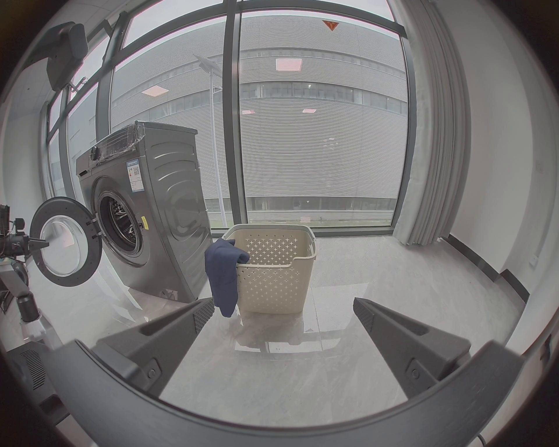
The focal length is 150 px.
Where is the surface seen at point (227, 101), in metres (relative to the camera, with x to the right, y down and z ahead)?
(-0.338, -0.783, 0.780)

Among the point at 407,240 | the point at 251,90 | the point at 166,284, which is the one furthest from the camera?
the point at 407,240

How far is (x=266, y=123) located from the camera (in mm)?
975

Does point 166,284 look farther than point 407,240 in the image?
No

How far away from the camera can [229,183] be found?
1.01 meters

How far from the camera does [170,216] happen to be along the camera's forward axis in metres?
0.53

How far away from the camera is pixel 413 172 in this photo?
2.948ft

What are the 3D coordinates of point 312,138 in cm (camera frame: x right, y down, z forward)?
(24.1, -63.3, 102.1)

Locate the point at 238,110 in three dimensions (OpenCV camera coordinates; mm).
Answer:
(-297, -806, 901)

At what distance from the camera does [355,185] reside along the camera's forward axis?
117.0cm

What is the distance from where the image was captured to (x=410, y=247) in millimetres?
1061

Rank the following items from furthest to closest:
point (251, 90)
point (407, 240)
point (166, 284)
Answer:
1. point (407, 240)
2. point (251, 90)
3. point (166, 284)

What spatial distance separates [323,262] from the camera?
978mm

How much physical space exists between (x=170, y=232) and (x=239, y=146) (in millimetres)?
783

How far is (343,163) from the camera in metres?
1.10

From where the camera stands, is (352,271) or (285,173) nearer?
(352,271)

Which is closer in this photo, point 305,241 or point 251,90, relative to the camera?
point 305,241

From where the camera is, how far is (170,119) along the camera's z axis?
0.89m

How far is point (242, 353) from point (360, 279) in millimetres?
739

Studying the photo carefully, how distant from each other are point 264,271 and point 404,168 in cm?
144.1

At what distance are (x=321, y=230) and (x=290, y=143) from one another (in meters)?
0.76

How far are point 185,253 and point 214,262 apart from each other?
0.27 metres

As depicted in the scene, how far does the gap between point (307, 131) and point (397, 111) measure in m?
0.83
